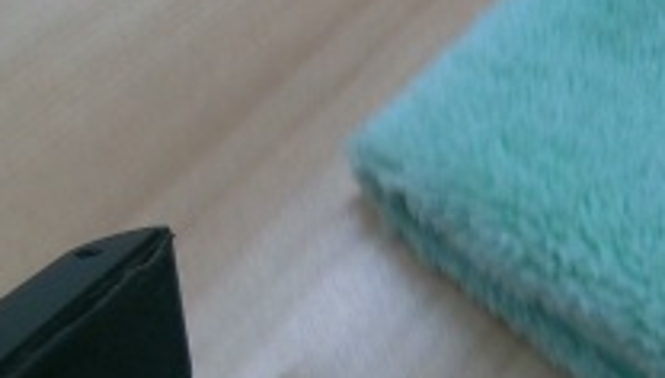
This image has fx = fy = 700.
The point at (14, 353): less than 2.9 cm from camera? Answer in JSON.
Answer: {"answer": false}
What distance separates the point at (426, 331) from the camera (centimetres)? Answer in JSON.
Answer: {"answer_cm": 12.8}
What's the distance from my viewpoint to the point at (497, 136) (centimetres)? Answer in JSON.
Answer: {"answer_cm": 10.4}
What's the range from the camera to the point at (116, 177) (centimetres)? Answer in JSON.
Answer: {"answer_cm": 15.2}
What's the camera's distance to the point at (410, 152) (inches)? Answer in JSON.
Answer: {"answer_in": 4.5}
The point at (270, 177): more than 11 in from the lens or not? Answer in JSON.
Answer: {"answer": false}
